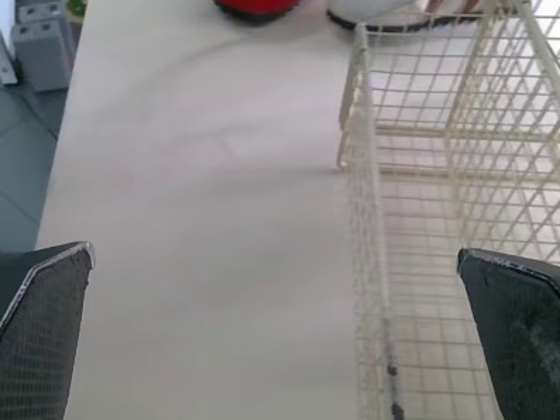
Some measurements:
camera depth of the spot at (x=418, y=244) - 34 cm
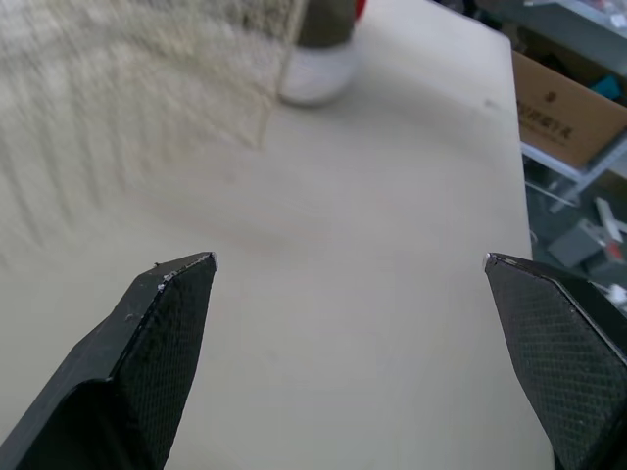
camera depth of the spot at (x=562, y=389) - 7 cm
